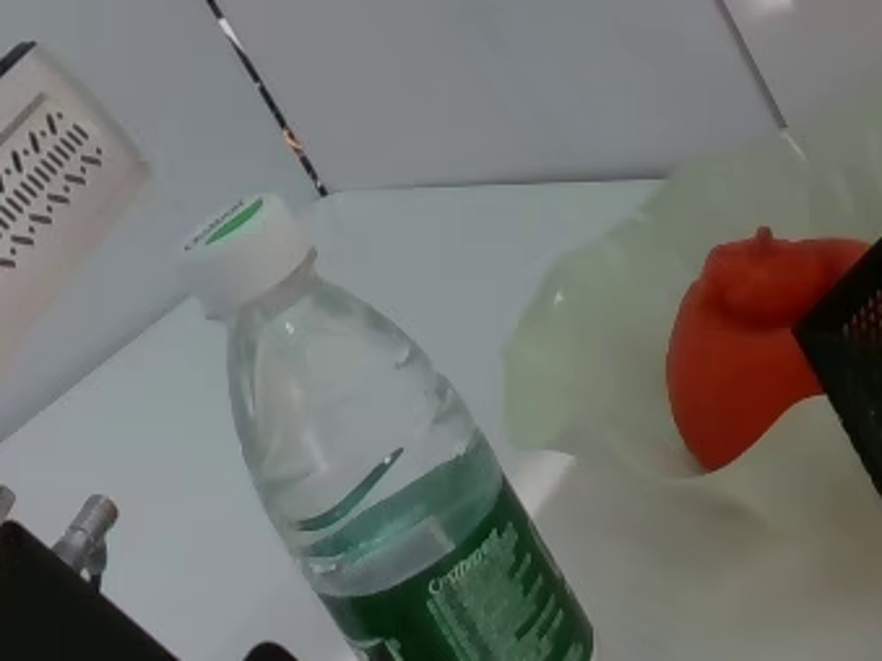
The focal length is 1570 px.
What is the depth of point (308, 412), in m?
0.394
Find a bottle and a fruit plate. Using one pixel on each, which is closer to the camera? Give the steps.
Bottle: at (404, 524), depth ≈ 39.4 cm
Fruit plate: at (844, 173), depth ≈ 57.5 cm
Depths: 39.4 < 57.5
Closer to the camera: bottle
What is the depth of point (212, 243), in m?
0.394
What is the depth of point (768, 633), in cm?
43.6
